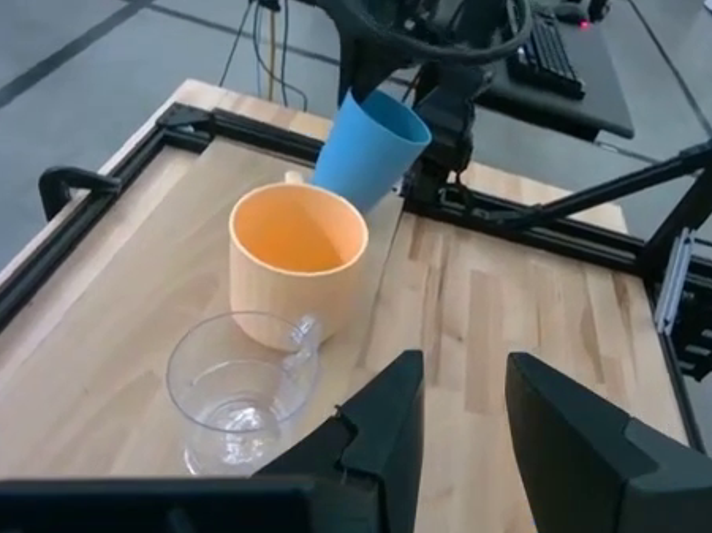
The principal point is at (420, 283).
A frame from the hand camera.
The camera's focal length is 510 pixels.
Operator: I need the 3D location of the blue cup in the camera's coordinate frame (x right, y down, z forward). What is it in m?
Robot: -0.032, -0.112, 0.396
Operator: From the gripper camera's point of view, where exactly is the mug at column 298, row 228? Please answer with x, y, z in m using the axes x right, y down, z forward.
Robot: -0.085, -0.038, 0.356
